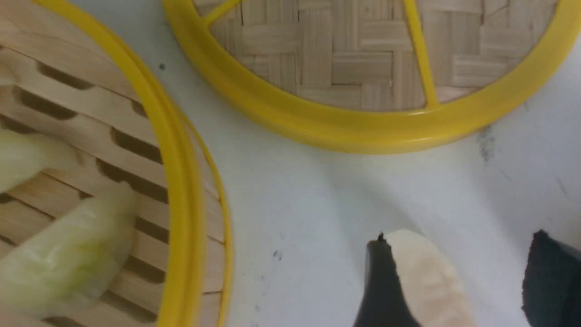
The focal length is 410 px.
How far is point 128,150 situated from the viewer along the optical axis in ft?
0.555

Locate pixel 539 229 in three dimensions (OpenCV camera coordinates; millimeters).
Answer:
(109, 26, 188)

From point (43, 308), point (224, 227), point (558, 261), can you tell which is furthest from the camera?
point (224, 227)

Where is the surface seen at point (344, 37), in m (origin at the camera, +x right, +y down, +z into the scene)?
(0.022, -0.064, 0.198)

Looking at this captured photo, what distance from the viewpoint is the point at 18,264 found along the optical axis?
138 millimetres

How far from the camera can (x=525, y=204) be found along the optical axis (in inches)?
7.58

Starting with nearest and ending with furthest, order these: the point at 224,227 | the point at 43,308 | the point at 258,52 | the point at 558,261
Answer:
the point at 558,261 → the point at 43,308 → the point at 224,227 → the point at 258,52

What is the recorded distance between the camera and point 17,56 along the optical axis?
0.581ft

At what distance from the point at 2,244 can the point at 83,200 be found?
0.036 meters

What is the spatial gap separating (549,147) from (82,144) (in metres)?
0.212

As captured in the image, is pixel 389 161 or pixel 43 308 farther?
pixel 389 161

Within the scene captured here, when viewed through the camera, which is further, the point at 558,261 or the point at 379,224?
the point at 379,224

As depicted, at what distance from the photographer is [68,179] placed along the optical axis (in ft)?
0.540

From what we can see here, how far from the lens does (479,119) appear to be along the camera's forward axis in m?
0.185

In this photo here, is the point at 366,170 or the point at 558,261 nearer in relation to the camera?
the point at 558,261

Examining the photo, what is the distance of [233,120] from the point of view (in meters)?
0.211

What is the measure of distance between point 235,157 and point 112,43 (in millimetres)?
74

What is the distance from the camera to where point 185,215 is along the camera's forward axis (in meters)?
0.136

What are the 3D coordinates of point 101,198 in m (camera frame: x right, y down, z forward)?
(-0.075, 0.010, 0.157)

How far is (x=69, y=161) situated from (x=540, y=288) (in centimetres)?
16.6

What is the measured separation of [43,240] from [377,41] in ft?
0.527

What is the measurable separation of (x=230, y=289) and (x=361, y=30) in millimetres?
135

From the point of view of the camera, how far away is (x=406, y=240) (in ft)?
0.617
